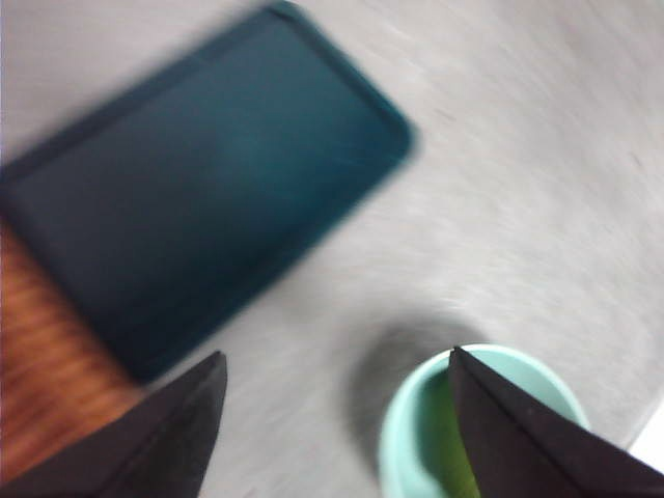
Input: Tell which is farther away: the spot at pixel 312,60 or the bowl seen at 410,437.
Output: the spot at pixel 312,60
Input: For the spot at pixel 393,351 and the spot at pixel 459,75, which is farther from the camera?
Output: the spot at pixel 459,75
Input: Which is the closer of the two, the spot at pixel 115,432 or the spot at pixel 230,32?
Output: the spot at pixel 115,432
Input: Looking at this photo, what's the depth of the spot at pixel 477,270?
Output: 13.4 inches
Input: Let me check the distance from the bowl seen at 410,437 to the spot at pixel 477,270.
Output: 4.9 inches
